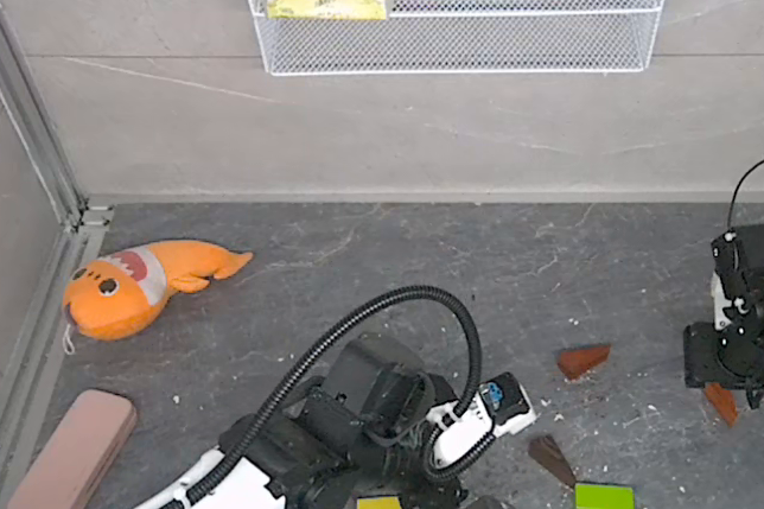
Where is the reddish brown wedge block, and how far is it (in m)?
(575, 361), 1.040 m
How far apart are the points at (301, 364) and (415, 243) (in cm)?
61.7
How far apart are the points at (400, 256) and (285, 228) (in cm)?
17.1
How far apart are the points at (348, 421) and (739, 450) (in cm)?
55.3
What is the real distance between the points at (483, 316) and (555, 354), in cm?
10.7
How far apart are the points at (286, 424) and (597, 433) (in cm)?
49.0
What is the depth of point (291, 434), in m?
0.601
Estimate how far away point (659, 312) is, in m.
1.106
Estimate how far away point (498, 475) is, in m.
0.962
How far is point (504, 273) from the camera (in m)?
1.151
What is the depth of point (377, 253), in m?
1.177
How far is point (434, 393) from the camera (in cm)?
74.9
